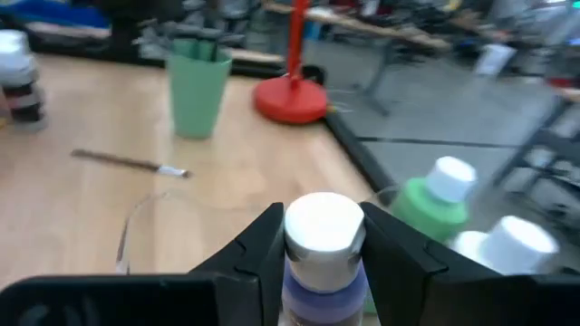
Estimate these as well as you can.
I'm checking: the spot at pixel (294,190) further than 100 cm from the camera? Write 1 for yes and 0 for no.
0
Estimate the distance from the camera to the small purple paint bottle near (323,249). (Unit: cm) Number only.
8.7
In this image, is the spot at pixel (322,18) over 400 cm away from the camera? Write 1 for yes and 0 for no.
0
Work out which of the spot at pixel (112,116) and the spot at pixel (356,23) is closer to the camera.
spot at pixel (112,116)
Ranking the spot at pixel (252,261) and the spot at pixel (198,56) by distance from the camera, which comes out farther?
spot at pixel (198,56)
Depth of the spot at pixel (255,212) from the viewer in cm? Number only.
35.8
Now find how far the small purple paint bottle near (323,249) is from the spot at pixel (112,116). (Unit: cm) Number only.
45.6
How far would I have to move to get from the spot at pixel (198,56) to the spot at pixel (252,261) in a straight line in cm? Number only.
41.5
